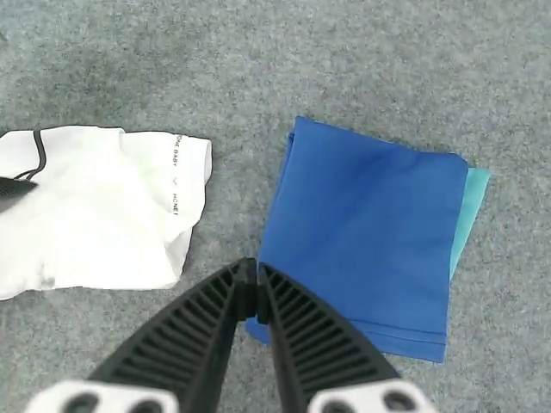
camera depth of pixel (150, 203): 11.3 in
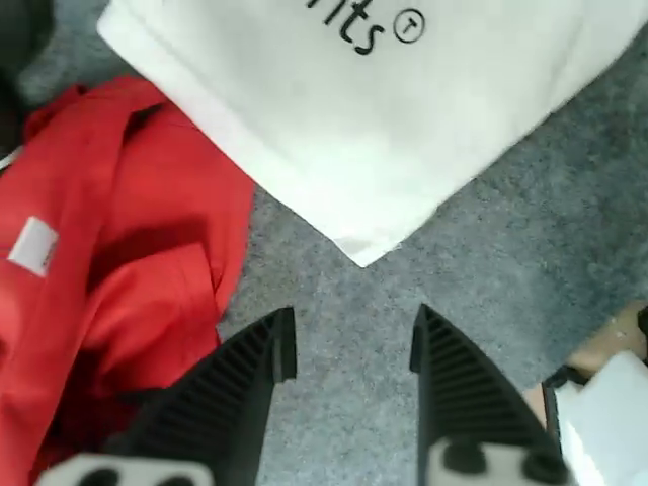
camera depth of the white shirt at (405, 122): 7.5 in
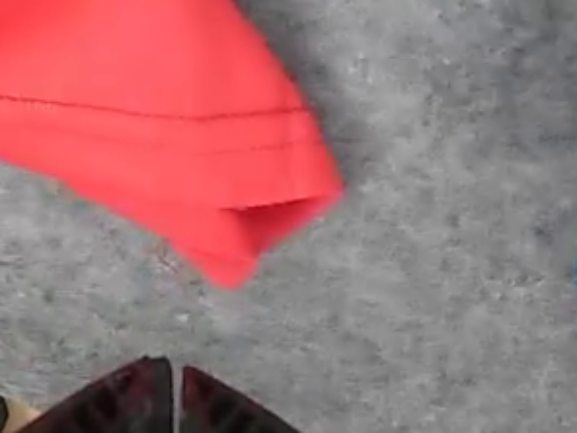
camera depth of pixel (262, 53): 6.8 in
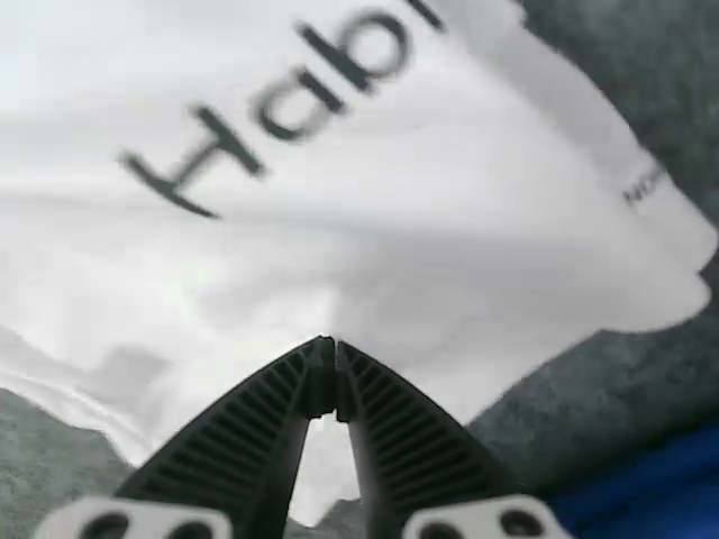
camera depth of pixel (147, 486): 3.1 in
